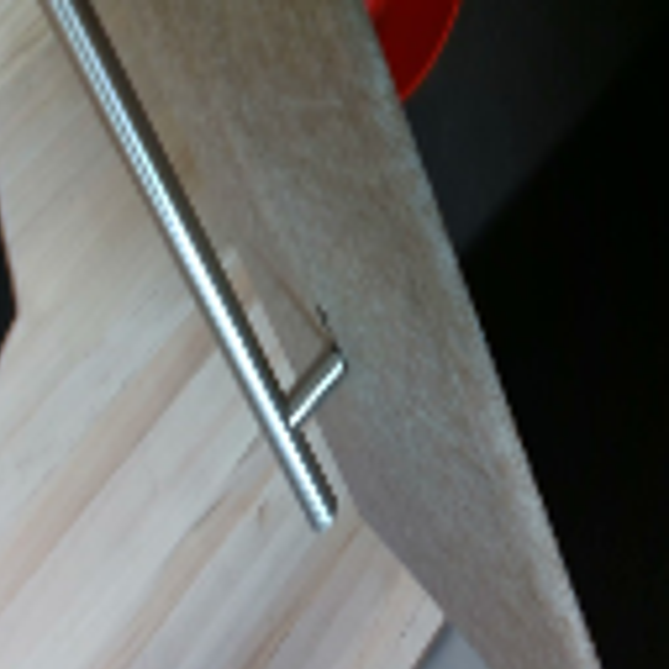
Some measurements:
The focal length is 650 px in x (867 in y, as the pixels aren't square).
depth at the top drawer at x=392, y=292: 6 in
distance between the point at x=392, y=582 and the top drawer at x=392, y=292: 21 in
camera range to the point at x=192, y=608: 22 in
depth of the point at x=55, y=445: 19 in
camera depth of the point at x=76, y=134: 18 in
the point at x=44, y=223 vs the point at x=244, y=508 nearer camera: The point at x=44, y=223
